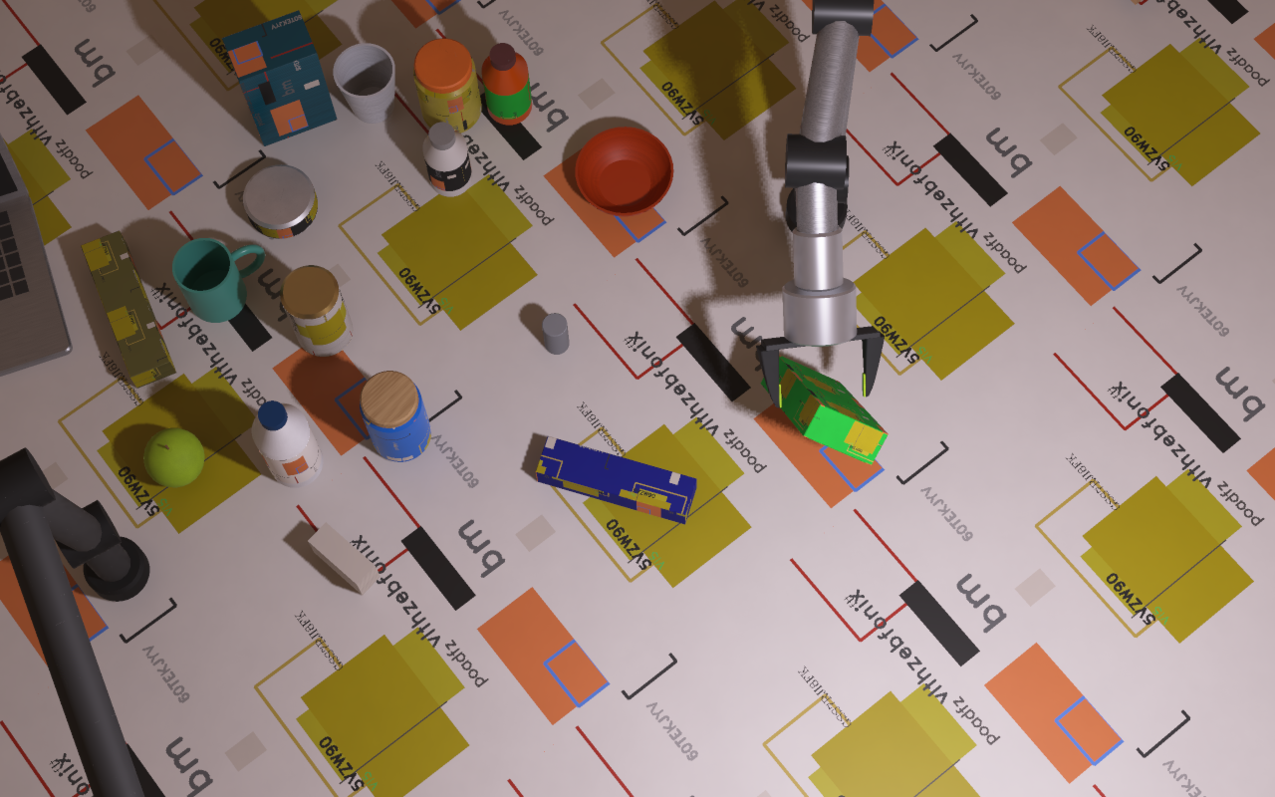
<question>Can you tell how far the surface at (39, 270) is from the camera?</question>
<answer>around 8.1 feet</answer>
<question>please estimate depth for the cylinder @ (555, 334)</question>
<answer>around 7.9 feet</answer>
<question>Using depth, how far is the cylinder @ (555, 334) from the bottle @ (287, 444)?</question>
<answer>around 1.1 feet</answer>
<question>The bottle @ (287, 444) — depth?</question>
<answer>around 7.5 feet</answer>
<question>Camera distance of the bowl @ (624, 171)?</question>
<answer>around 8.3 feet</answer>
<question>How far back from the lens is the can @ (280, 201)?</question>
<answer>around 8.2 feet</answer>
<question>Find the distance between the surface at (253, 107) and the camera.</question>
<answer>around 8.1 feet</answer>
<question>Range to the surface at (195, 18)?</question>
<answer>around 8.6 feet</answer>
